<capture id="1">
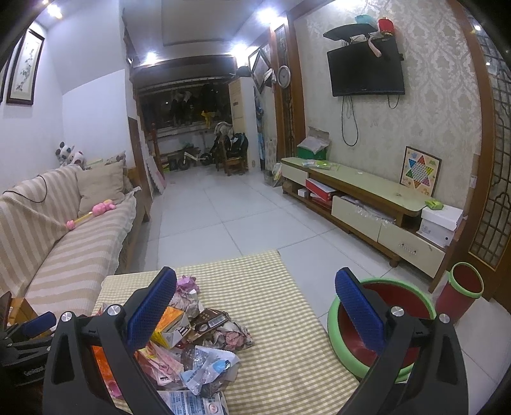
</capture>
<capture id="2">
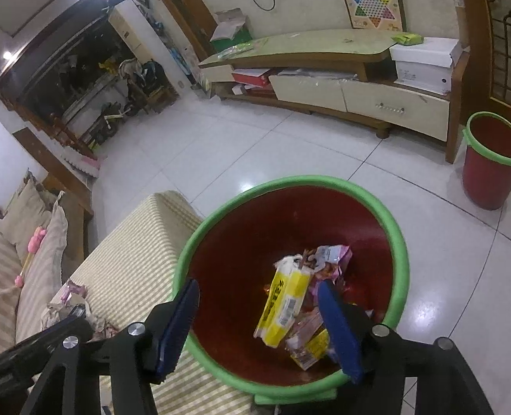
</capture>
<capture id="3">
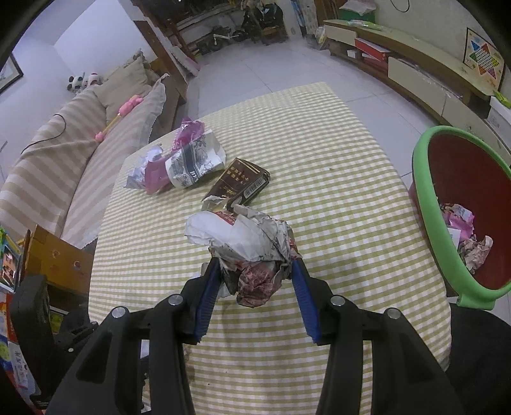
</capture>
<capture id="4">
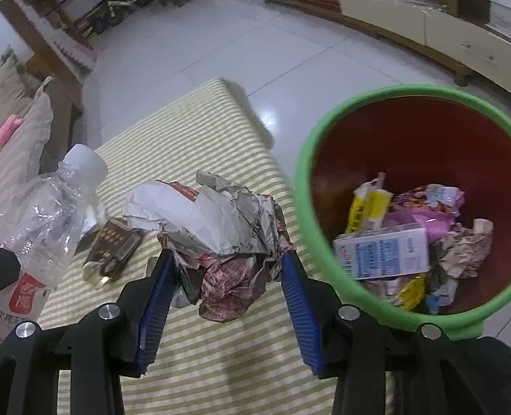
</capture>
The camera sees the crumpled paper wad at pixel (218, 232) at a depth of 0.11 m.
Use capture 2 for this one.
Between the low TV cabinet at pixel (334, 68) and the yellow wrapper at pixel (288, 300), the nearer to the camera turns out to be the yellow wrapper.
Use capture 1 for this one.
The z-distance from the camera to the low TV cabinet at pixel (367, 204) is 1.16 m.
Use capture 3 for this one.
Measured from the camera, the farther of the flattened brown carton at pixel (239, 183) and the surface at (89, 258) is the surface at (89, 258).
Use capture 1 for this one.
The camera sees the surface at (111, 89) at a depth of 1.27 m.
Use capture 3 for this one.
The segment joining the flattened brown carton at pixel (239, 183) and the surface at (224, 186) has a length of 0.02 m.
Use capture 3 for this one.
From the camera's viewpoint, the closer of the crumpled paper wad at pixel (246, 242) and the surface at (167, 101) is the crumpled paper wad at pixel (246, 242).
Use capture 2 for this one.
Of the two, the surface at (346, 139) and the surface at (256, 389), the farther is the surface at (346, 139).
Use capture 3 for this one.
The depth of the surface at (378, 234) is 0.17 m.
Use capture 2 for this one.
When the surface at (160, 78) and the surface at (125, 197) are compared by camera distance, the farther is the surface at (160, 78).
